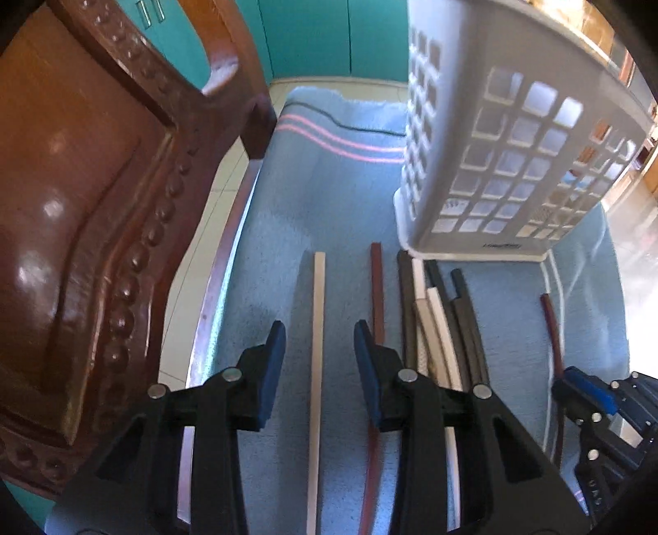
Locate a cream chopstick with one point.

(318, 296)

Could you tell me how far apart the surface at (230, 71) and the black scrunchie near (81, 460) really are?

There isn't a black scrunchie in this view.

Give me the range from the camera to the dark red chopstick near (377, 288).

I'd say 15.2 centimeters.

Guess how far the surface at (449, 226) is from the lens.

13.3 centimeters.

